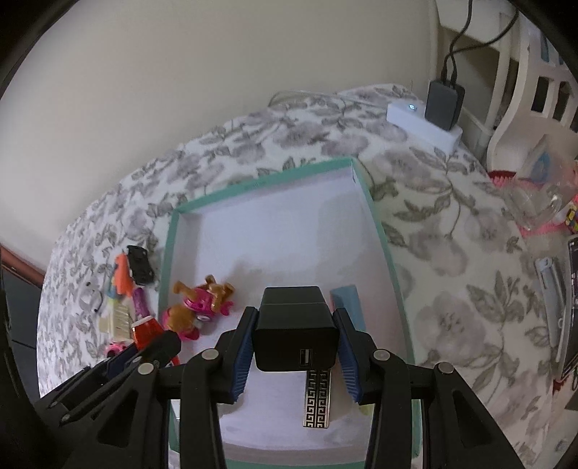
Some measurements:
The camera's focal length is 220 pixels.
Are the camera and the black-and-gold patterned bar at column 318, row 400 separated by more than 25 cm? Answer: No
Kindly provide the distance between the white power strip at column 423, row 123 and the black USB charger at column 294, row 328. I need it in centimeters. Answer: 31.2 cm
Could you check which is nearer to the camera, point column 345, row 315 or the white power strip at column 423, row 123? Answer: Point column 345, row 315
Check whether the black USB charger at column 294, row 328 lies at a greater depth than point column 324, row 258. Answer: No
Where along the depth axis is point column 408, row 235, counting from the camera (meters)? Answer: 0.203 m
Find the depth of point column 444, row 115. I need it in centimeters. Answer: 19.5 cm
